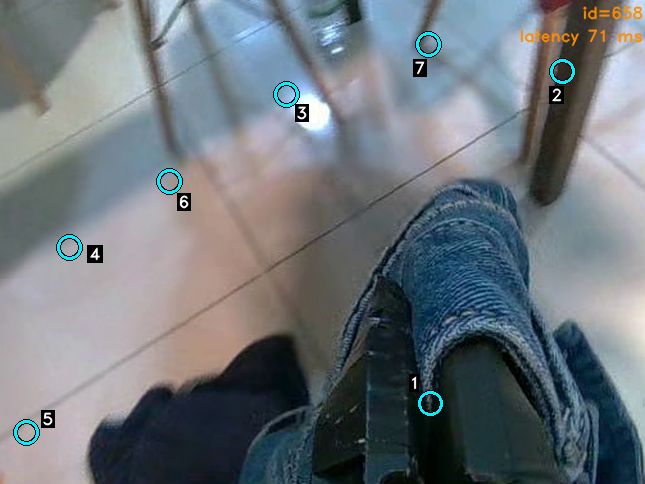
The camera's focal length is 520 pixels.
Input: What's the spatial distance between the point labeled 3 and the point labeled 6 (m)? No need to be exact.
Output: 0.27 metres
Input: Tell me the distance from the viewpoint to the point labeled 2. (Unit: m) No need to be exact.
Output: 0.61 metres
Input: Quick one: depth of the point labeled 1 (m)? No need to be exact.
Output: 0.06 metres
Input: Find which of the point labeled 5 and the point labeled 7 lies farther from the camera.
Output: the point labeled 7
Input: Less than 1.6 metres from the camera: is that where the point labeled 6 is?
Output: yes
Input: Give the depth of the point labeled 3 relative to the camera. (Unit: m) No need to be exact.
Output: 1.01 metres
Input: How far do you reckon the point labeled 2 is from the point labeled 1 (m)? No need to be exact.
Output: 0.66 metres
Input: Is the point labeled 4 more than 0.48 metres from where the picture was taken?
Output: yes
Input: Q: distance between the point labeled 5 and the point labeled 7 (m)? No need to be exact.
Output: 0.97 metres
